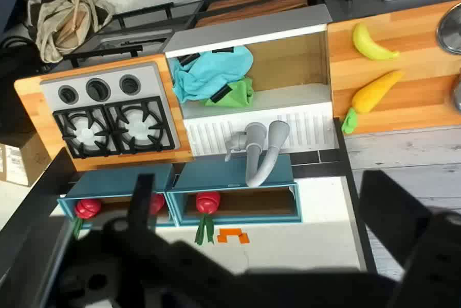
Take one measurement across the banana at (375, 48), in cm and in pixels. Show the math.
Physical size ≈ 8.2 cm
Edges: (353, 31), (388, 59)
Apparent size = sqrt((388 - 353)^2 + (59 - 31)^2) = 45 px
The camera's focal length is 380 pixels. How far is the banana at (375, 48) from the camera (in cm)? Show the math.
Distance from the camera = focal length * physical size / apparent size = 380 * 8.2 / 45 = 69.2 cm
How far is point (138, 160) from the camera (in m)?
0.988
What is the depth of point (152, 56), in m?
0.837
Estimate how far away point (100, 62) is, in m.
0.931
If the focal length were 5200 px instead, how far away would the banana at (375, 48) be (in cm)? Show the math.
Distance from the camera = focal length * physical size / apparent size = 5200 * 8.2 / 45 = 947.6 cm
